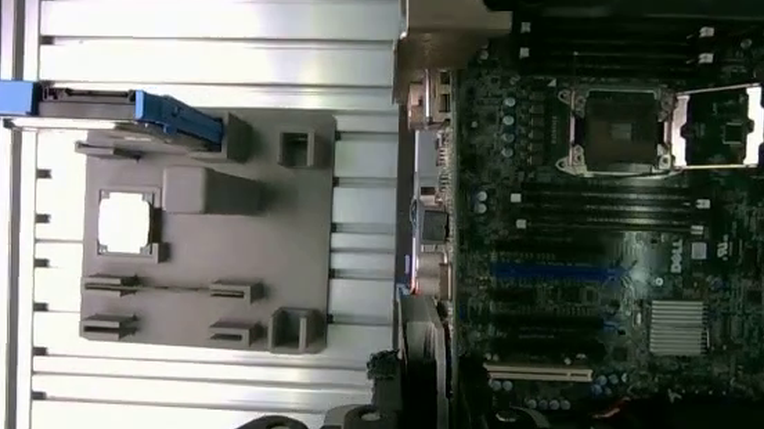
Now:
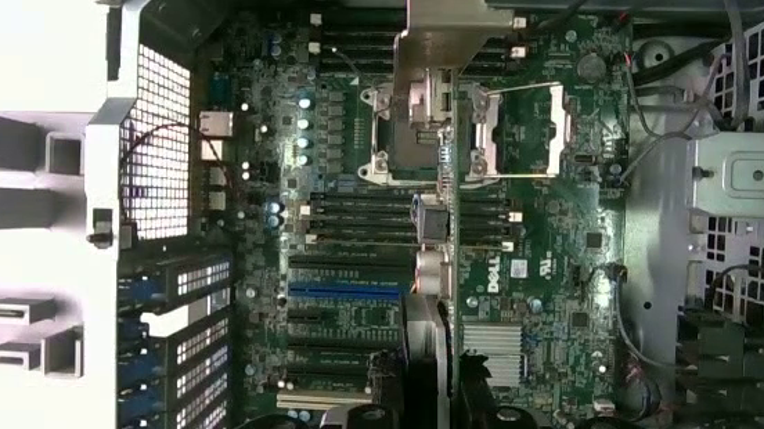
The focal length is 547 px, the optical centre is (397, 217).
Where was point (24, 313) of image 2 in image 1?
[244, 293]
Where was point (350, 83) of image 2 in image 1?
[548, 85]
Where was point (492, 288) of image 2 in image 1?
[674, 268]
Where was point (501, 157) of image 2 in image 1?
[688, 150]
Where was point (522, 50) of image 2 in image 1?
[710, 56]
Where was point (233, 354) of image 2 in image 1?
hidden
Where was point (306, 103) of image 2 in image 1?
[512, 102]
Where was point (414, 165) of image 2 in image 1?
[608, 158]
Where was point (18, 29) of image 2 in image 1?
[228, 34]
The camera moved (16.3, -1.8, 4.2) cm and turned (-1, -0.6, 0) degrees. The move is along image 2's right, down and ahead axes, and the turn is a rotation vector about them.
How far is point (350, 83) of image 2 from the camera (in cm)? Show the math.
Match in image 1: (548, 85)
Lens distortion: small
Corrected for the turn = (548, 85) rotated by (1, 0.6, 0) degrees = (555, 74)
Disparity in x = 555 - 350 = 205 px
Pixels from centre = 555 - 397 = 158 px
Depth = (focal length · move right - pixels from centre · move ahead) / disparity = (547 · 16.3 - 158 · 4.2) / 205 = (8916.1 - 663.6) / 205 = 8252.5 / 205 = 40.3 cm
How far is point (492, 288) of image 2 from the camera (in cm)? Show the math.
Match in image 1: (674, 268)
Lens distortion: small
Corrected for the turn = (674, 268) rotated by (1, 0.6, 0) degrees = (681, 259)
Disparity in x = 681 - 492 = 189 px
Pixels from centre = 681 - 397 = 284 px
Depth = (focal length · move right - pixels from centre · move ahead) / disparity = (547 · 16.3 - 284 · 4.2) / 189 = (8916.1 - 1192.8) / 189 = 7723.3 / 189 = 40.9 cm
